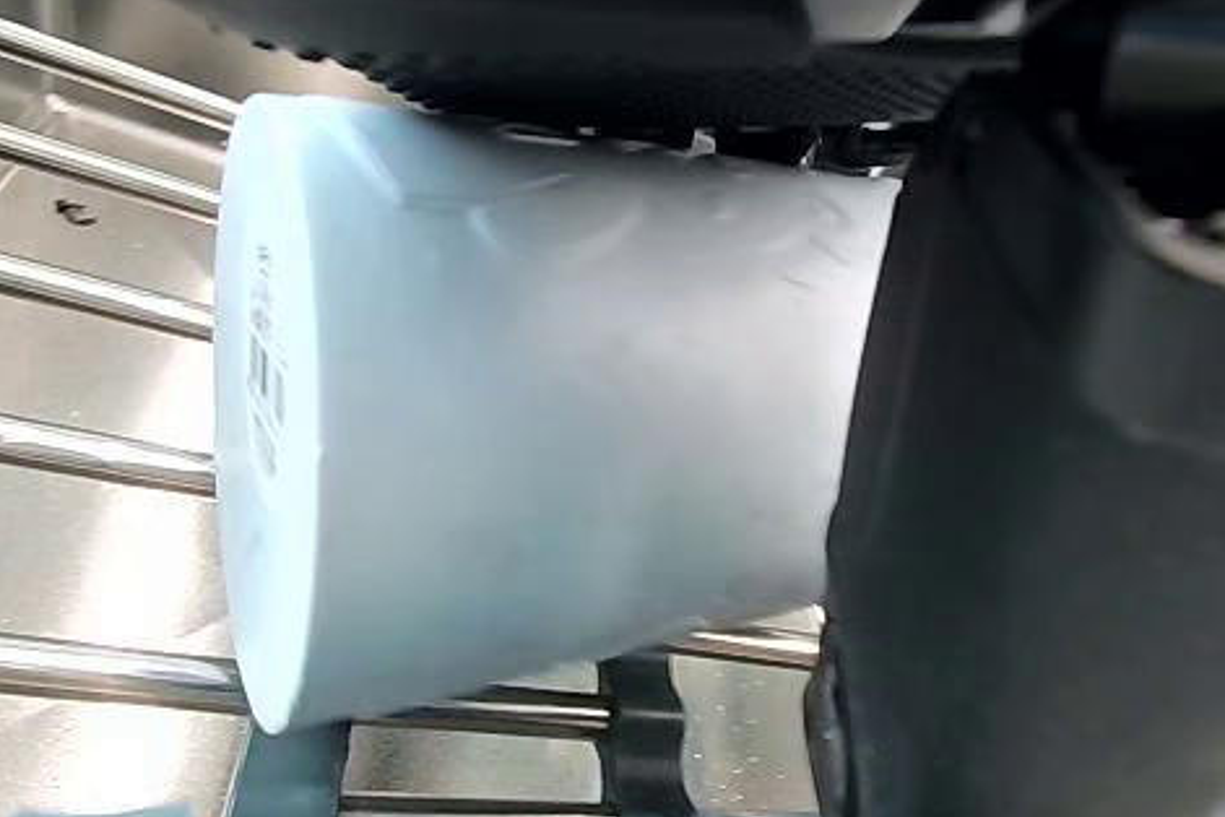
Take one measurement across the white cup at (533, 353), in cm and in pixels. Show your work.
Physical size ≈ 5.8 cm
Edges: (483, 685), (564, 150)
Size in pixels = √((564 − 483)² + (685 − 150)²) = 541 px
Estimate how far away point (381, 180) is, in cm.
7.4
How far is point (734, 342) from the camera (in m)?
0.082
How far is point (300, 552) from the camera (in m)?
0.072
